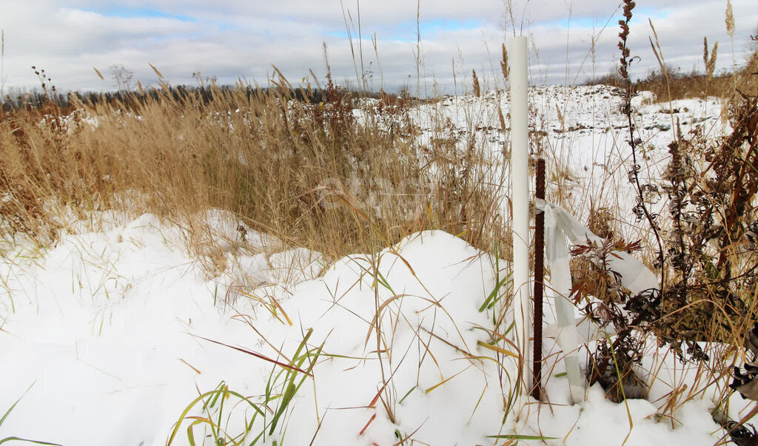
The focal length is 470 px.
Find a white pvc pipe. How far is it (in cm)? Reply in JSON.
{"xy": [520, 200], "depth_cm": 115.6}
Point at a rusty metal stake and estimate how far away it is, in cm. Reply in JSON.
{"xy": [538, 283], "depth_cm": 120.5}
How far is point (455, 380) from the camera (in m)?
1.38
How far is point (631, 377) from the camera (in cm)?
134.2
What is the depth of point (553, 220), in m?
1.17
